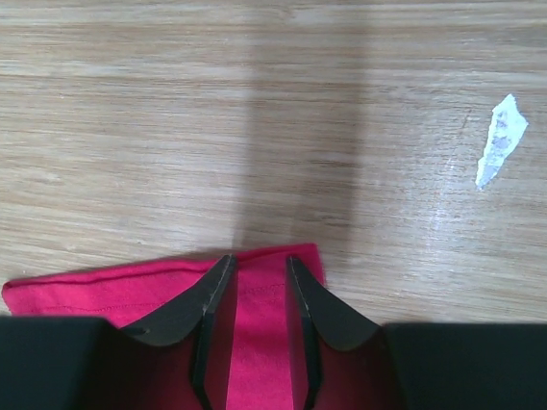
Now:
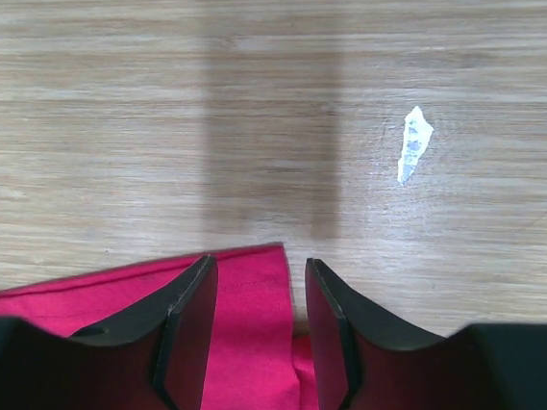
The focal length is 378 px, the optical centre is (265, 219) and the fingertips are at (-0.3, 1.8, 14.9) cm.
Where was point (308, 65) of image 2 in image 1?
[378, 42]
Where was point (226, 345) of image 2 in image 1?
[255, 352]
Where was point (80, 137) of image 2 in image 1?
[117, 118]
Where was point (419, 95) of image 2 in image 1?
[515, 81]
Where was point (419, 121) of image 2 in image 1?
[511, 113]
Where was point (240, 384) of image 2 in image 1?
[270, 397]
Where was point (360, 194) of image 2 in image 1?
[428, 198]
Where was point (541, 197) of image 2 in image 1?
out of view
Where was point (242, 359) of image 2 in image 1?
[272, 368]
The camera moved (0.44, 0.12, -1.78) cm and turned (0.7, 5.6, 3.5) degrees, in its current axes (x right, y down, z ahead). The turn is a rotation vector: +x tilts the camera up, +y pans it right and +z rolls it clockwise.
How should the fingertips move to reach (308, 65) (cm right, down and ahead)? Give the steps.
Match in image 1: (378, 42)
Lens distortion: small
Without the rotation = (378, 42) rotated by (-0.7, -5.6, -3.5) degrees = (328, 46)
Shift in x = 328 - 308 = 20 px
Pixels from centre = 328 - 265 = 63 px
Depth = (focal length · move right - pixels from centre · move ahead) / shift = (378 · 0.44 - 63 · (-1.78)) / 20 = (166.32 - (-112.14)) / 20 = 278.46 / 20 = 13.9 cm
Right of the camera = (x - centre x) · depth / focal length = (308 - 265) · 13.9 / 378 = 1.6 cm
Down from the camera = (y - centre y) · depth / focal length = (65 - 219) · 13.9 / 378 = -5.7 cm
From the fingertips = (right, down, depth) - fingertips = (1.6, -5.7, 13.9) - (-0.3, 1.8, 14.9) = (1.9, -7.5, -1.0) cm
Would the fingertips close on that exact spot? no
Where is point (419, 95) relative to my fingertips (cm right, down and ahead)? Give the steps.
Match in image 1: (515, 81)
Lens distortion: small
Without the rotation = (515, 81) rotated by (-0.7, -5.6, -3.5) degrees = (456, 81)
Shift in x = 456 - 419 = 37 px
Pixels from centre = 456 - 265 = 191 px
Depth = (focal length · move right - pixels from centre · move ahead) / shift = (378 · 0.44 - 191 · (-1.78)) / 37 = (166.32 - (-339.98)) / 37 = 506.3 / 37 = 13.7 cm
Right of the camera = (x - centre x) · depth / focal length = (419 - 265) · 13.7 / 378 = 5.6 cm
Down from the camera = (y - centre y) · depth / focal length = (95 - 219) · 13.7 / 378 = -4.5 cm
From the fingertips = (right, down, depth) - fingertips = (5.6, -4.5, 13.7) - (-0.3, 1.8, 14.9) = (5.9, -6.3, -1.2) cm
Would the fingertips close on that exact spot? no
